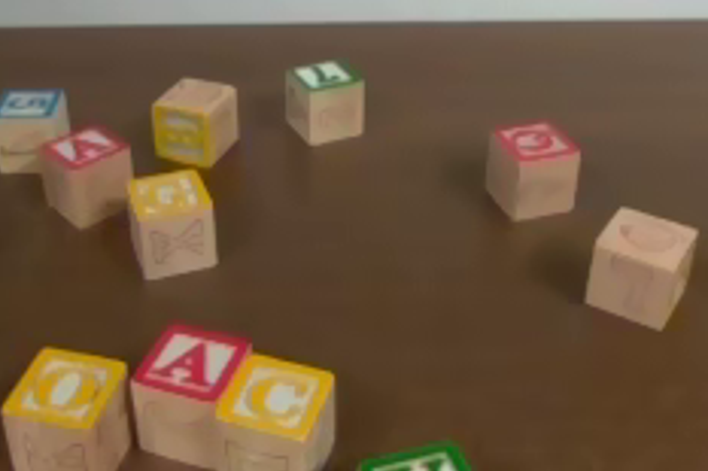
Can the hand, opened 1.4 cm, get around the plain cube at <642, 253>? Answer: nope
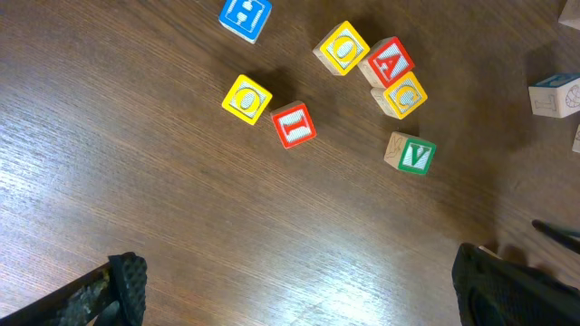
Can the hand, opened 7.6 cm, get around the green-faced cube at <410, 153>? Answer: yep
